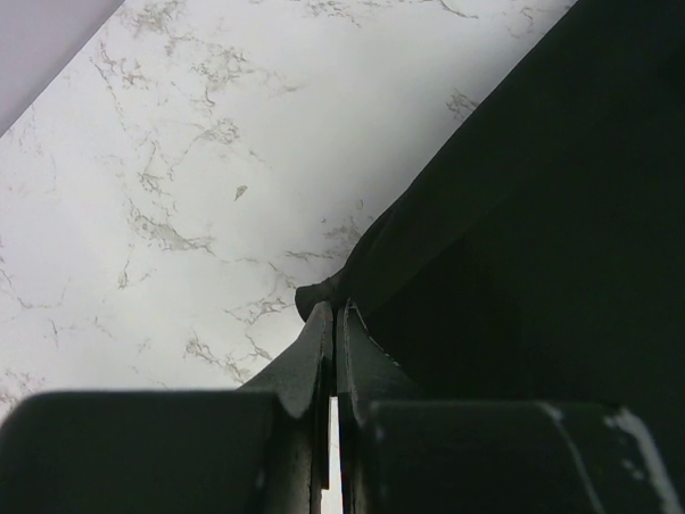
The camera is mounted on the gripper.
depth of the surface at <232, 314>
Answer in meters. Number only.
0.304
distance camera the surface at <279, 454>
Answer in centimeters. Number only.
4.2
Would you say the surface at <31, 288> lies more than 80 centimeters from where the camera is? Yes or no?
no
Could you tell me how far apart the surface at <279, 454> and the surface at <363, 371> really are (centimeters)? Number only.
5.0
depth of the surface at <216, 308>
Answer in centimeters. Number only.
30.6
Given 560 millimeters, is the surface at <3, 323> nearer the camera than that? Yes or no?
yes
